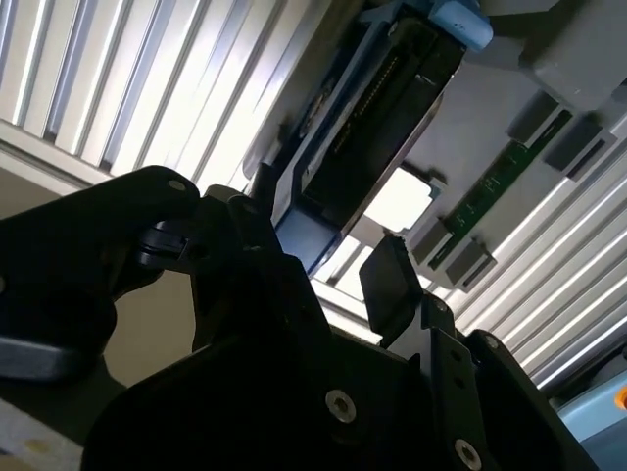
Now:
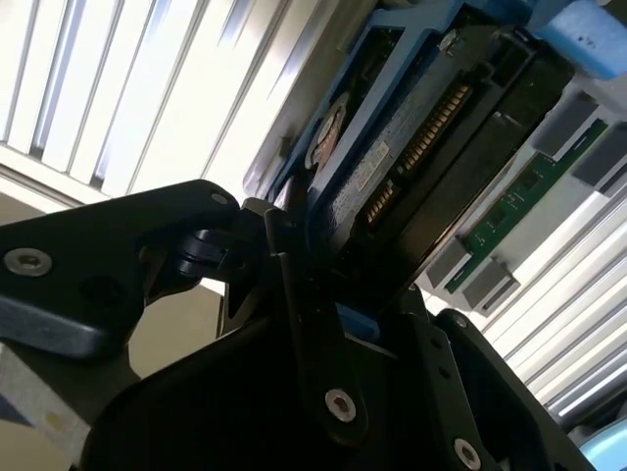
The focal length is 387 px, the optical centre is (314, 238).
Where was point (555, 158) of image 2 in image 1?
[527, 145]
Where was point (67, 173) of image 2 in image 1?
[78, 156]
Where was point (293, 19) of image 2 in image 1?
[288, 18]
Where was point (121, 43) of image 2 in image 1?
[130, 38]
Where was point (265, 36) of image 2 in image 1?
[262, 32]
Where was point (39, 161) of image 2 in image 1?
[53, 145]
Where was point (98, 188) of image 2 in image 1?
[107, 171]
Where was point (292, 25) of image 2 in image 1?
[287, 24]
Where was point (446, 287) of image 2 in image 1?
[429, 265]
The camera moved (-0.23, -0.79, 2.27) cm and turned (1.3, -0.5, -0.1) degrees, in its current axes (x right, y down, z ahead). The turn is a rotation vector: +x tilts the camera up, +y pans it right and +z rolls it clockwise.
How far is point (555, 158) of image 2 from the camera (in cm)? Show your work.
Same point in image 1: (527, 145)
Lens distortion: small
With the camera's turn undone = (527, 145) rotated by (-1.3, 0.5, 0.1) degrees = (530, 154)
Disparity in x = 530 - 555 = -25 px
Pixels from centre = 530 - 314 = 216 px
Depth = (focal length * move right - pixels from centre * move ahead) / disparity = (387 * (-0.23) - 216 * 2.27) / (-25) = (-89.01 - 490.32) / (-25) = -579.33 / (-25) = 23.2 cm
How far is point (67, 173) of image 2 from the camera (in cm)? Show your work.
Same point in image 1: (78, 156)
Lens distortion: small
With the camera's turn undone = (78, 156) rotated by (-1.3, 0.5, 0.1) degrees = (84, 165)
Disparity in x = 84 - 67 = 17 px
Pixels from centre = 84 - 314 = -230 px
Depth = (focal length * move right - pixels from centre * move ahead) / disparity = (387 * (-0.23) - (-230) * 2.27) / 17 = (-89.01 - (-522.1)) / 17 = 433.09 / 17 = 25.5 cm
